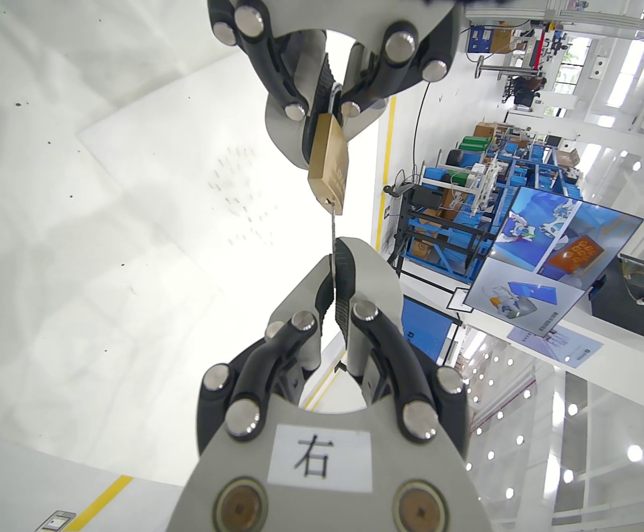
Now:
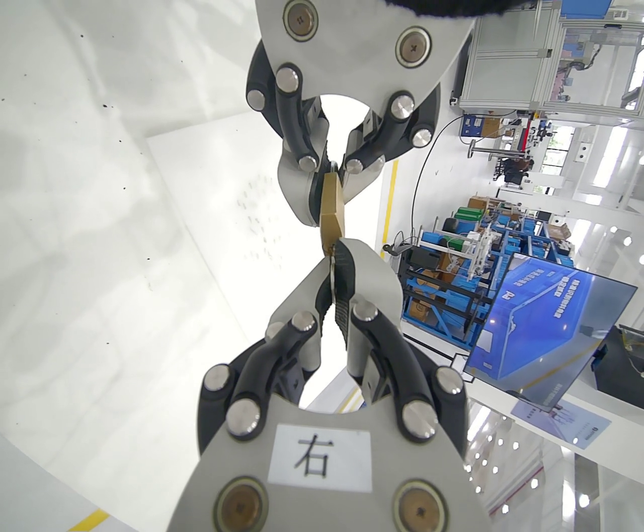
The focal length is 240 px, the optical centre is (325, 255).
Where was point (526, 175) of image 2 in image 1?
[537, 95]
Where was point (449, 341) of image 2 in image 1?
[450, 276]
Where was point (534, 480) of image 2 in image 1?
[527, 391]
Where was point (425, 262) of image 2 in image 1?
[427, 201]
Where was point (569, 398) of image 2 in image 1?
[564, 323]
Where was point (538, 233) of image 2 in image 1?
[546, 161]
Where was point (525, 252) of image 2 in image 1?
[531, 182]
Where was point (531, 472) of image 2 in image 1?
[524, 384]
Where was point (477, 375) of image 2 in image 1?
[476, 306]
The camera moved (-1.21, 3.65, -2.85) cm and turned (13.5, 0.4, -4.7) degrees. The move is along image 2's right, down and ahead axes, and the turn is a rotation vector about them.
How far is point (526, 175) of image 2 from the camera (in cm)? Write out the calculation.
Same point in image 1: (537, 95)
Lens distortion: too large to triangulate
Estimated depth ≈ 590.0 cm
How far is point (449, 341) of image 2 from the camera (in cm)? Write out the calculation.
Same point in image 1: (450, 276)
Lens distortion: small
Without the rotation = (450, 276) rotated by (-13.5, -0.4, 4.7) degrees = (450, 346)
Shift in y = 346 − 341 = 5 px, too small to triangulate
Estimated depth ≈ 279.6 cm
